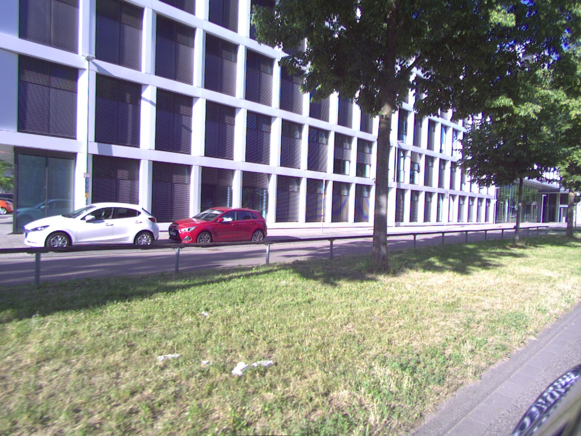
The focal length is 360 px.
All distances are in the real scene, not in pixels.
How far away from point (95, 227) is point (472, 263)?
1125cm

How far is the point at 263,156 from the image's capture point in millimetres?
21778

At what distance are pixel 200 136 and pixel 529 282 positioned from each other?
15308 millimetres

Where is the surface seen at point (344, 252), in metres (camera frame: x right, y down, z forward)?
(1.97, 1.22, 13.36)

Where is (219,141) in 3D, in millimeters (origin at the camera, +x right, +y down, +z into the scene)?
(-3892, -4063, 19588)

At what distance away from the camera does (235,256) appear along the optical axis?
11.7m

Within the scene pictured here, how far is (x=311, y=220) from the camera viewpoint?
24929 mm

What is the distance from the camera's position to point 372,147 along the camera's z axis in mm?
29517

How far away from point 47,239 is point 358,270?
9098mm

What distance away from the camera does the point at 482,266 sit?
9.99 metres

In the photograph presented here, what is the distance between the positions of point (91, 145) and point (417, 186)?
27.9 metres

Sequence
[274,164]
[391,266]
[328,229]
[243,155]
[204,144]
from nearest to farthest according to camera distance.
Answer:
[391,266] → [204,144] → [243,155] → [274,164] → [328,229]

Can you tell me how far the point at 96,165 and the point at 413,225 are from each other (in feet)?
90.3

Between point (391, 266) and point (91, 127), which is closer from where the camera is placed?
point (391, 266)

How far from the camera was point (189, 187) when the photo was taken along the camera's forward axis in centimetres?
1842

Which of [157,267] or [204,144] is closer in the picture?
[157,267]

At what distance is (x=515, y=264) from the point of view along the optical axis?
34.2 ft

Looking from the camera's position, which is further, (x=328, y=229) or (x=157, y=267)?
(x=328, y=229)

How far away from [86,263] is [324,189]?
1451 centimetres

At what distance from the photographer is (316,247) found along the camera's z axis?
15265mm

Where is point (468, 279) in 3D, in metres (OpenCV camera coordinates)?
(3.82, 1.27, 8.05)

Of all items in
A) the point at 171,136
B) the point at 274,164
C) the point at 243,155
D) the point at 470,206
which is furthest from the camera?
the point at 470,206

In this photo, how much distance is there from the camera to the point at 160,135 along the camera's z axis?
1721 centimetres
